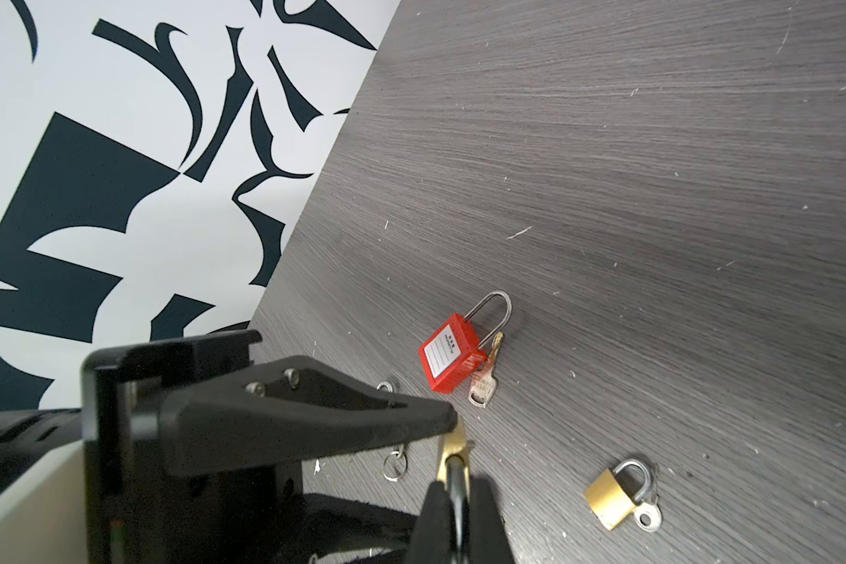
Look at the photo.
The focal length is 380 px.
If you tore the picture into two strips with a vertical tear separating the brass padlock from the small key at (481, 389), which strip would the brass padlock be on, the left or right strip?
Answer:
right
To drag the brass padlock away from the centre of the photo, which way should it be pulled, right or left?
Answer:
right
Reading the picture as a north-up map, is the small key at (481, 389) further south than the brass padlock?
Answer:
no
